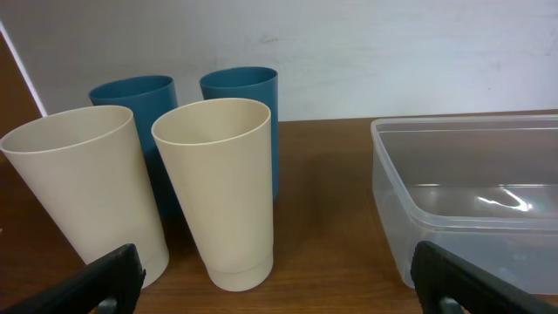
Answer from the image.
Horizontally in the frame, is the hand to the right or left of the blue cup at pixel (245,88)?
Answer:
right
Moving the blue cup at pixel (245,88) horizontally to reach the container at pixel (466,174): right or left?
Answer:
right
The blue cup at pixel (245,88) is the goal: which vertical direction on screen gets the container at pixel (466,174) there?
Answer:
up
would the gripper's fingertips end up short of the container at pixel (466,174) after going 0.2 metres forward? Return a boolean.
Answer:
true
